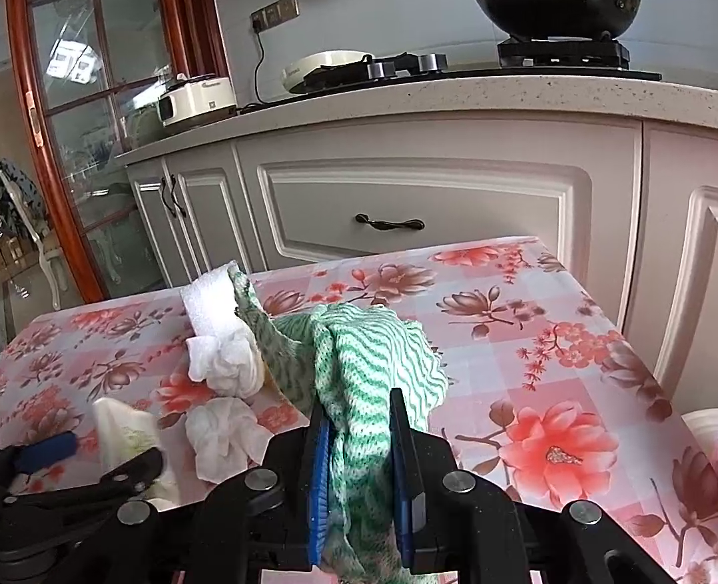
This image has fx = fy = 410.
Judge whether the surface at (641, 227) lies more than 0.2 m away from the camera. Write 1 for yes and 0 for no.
1
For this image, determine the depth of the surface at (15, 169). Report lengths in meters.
1.958
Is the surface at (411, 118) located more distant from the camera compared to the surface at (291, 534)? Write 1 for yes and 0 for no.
1
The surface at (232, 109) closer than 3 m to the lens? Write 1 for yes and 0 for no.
1
